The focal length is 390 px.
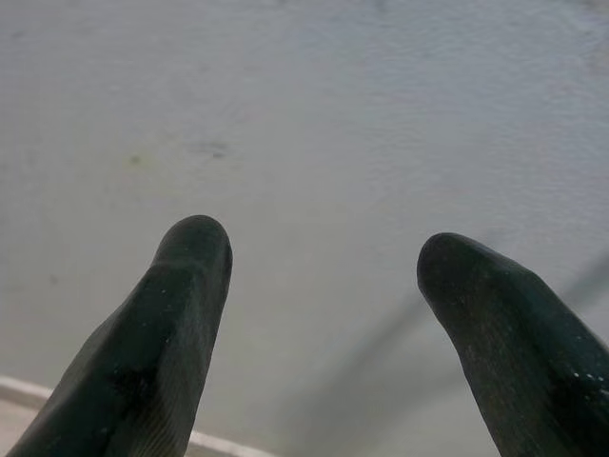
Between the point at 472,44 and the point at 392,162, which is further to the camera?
the point at 392,162

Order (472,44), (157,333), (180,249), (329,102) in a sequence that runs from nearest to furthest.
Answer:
(157,333) → (180,249) → (472,44) → (329,102)

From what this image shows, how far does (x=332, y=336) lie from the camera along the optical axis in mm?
438

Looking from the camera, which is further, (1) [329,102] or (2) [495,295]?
(1) [329,102]

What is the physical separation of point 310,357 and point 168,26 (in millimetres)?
378

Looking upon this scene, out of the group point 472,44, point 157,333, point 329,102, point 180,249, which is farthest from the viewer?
point 329,102

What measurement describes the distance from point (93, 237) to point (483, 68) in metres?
0.419

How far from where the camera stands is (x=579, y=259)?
0.306m

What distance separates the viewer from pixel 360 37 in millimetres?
244

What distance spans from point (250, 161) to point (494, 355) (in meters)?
0.278

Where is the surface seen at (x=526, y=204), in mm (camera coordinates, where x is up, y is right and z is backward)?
(20, 164, -288)

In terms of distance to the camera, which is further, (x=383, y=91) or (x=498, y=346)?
(x=383, y=91)

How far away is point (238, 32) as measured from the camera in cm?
25.9

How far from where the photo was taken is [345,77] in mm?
262

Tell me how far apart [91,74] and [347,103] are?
207 mm

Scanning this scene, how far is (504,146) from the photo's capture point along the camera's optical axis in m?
0.265

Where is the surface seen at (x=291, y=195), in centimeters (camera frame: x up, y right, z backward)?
(3.0, -1.4, -33.5)

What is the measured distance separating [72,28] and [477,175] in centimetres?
32.0

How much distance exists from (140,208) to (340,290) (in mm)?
219

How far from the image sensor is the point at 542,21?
21.8cm

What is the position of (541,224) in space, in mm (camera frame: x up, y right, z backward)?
(5, 180, -295)

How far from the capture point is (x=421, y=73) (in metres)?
0.249

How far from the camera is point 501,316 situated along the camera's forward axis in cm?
7.0
